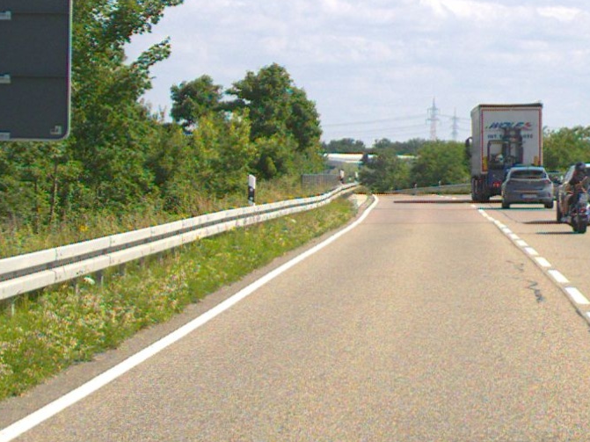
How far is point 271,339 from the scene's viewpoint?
25767mm

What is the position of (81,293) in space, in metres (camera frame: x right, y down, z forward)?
(-1.83, 0.62, 25.93)

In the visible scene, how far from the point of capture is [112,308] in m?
24.4

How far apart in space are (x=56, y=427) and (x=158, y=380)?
13.0 feet

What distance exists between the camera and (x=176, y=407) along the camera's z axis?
1864cm

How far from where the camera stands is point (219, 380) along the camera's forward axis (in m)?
21.0

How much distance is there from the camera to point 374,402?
19.3 metres

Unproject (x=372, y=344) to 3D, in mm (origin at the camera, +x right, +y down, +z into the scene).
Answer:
(649, 1017, 25156)

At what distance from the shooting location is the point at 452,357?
23442mm

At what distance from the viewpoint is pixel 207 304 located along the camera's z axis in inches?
1191

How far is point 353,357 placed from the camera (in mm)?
23336

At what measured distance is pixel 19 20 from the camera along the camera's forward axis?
3212 centimetres

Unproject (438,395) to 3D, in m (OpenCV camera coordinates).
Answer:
(0.93, 1.13, 19.63)
